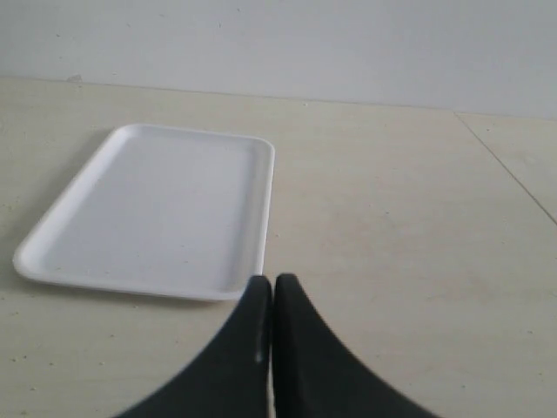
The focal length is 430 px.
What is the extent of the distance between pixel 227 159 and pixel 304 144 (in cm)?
11.2

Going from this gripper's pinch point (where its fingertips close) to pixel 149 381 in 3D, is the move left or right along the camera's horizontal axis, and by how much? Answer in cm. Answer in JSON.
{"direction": "left", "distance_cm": 8.2}

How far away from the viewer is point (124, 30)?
60.1cm

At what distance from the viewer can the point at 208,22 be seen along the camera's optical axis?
603mm

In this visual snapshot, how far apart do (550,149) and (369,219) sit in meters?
0.364

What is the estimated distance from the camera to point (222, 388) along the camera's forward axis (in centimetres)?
6.6

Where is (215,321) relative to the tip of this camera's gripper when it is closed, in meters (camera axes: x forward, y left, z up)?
(0.200, 0.045, -0.066)

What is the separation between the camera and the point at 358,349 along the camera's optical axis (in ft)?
1.033

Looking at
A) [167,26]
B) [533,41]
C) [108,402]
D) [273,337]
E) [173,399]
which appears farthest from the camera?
[533,41]

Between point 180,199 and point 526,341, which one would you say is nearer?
point 526,341

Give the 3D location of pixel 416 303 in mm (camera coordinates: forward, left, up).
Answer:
(357, -115, -93)

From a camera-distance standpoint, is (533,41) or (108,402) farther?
(533,41)

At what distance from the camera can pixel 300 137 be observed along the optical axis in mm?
577

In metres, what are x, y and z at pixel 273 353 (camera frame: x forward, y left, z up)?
(0.105, 0.001, -0.040)

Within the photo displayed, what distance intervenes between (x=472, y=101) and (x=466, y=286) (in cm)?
42.4

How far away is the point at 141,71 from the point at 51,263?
1.225 feet

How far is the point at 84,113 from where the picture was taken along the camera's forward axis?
559 mm

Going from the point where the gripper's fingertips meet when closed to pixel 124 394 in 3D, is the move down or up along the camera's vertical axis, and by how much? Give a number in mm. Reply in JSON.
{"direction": "down", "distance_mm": 95}

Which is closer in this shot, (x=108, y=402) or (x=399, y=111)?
(x=108, y=402)

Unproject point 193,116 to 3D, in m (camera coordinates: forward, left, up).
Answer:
(0.591, 0.115, 0.103)

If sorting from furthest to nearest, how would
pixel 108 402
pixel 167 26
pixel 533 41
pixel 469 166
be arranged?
pixel 533 41 → pixel 167 26 → pixel 469 166 → pixel 108 402

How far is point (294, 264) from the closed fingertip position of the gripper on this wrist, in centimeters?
26.1

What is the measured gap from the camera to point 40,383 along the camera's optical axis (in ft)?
0.883

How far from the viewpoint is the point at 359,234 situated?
0.422m

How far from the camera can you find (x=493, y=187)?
52.3cm

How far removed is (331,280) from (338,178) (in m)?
0.164

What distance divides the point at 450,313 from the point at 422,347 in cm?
4.7
